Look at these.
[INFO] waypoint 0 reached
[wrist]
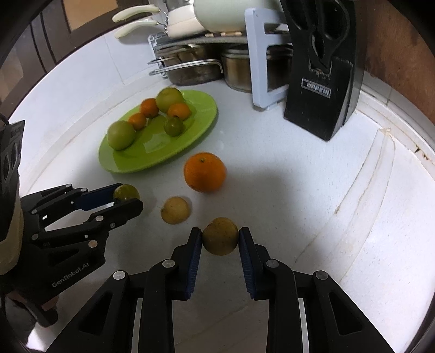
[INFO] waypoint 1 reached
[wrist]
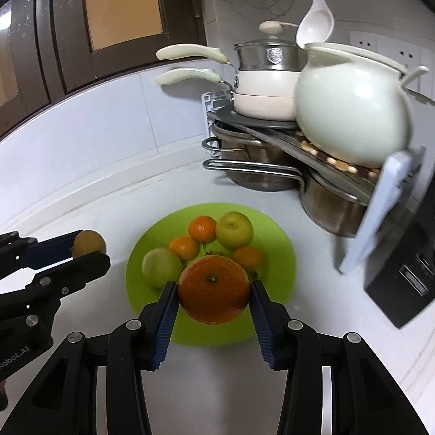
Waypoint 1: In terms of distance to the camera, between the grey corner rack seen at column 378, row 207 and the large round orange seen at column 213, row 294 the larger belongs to the grey corner rack.
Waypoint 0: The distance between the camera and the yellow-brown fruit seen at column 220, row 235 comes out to 11 centimeters.
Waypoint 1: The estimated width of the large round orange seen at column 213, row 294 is 4 centimeters.
